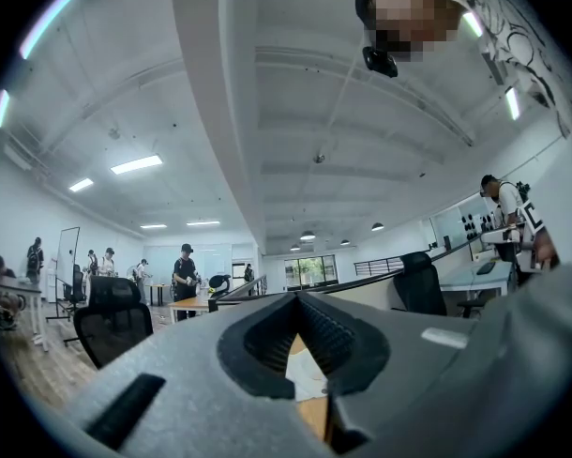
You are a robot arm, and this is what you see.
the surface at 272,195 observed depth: 4.3 m
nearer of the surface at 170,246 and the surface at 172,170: the surface at 172,170
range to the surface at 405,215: 4.5 m
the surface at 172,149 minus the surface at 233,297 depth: 1.4 m
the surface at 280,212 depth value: 5.2 m
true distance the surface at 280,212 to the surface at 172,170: 3.7 m
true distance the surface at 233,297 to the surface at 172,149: 3.2 m
